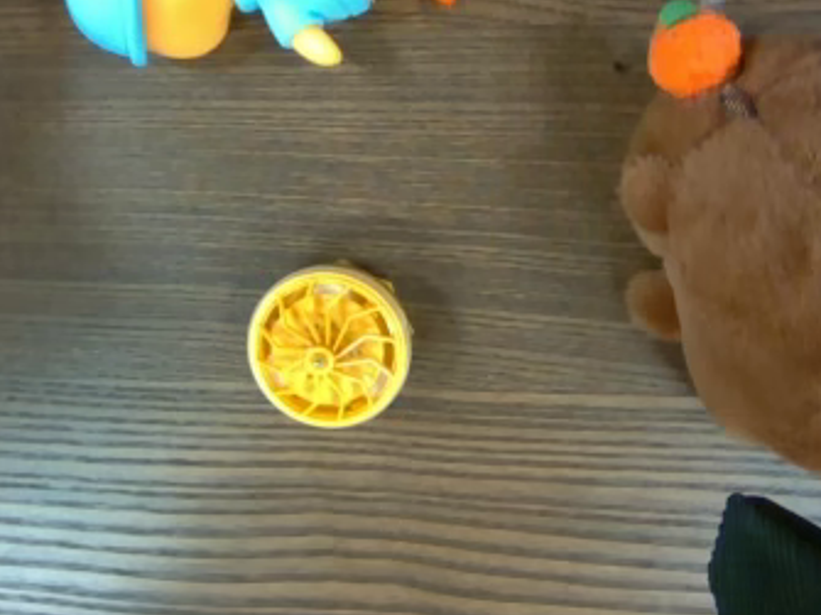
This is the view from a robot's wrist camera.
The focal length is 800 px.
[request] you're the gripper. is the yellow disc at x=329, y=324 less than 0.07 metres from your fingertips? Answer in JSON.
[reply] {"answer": false}
